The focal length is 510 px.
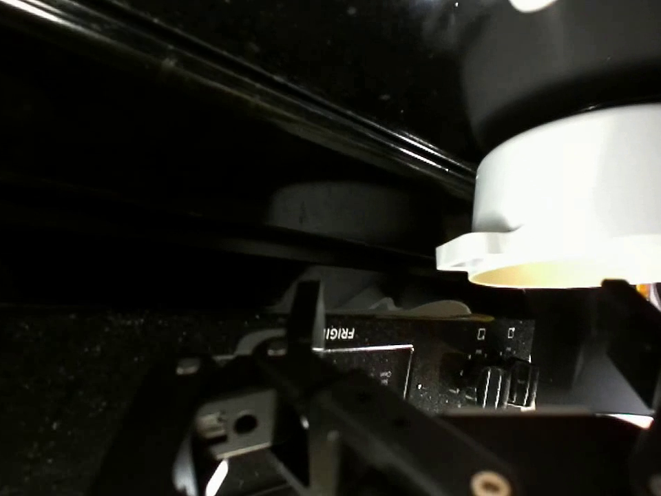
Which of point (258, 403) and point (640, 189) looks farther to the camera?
point (640, 189)

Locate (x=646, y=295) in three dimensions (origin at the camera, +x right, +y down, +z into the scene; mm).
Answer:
(383, 57, 585)

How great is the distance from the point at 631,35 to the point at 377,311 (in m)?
0.254

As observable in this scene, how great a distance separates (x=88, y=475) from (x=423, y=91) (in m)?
0.305

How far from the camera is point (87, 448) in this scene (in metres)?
0.247

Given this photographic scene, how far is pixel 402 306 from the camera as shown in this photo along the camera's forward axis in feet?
1.503

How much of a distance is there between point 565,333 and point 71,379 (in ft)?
2.093

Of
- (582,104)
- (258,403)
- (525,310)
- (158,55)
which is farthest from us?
(525,310)

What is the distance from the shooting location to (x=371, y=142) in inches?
16.18

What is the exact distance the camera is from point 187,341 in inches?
10.87

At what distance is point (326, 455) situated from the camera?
3.88 inches

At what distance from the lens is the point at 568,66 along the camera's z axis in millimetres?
325

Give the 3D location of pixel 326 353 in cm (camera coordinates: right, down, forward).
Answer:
(-0.2, 7.4, 35.4)

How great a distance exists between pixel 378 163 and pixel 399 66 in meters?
0.114

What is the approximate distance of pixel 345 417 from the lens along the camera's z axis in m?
0.086

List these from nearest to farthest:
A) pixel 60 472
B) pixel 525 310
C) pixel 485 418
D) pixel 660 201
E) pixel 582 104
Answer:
pixel 485 418, pixel 60 472, pixel 660 201, pixel 582 104, pixel 525 310

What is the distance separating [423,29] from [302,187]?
0.459ft

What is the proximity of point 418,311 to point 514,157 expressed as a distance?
0.540 ft

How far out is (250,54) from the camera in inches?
12.08

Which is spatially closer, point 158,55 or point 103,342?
point 103,342

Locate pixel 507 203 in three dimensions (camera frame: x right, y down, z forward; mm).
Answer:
(137, -34, 382)

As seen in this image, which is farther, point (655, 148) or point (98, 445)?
point (655, 148)

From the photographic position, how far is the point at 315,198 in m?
0.382
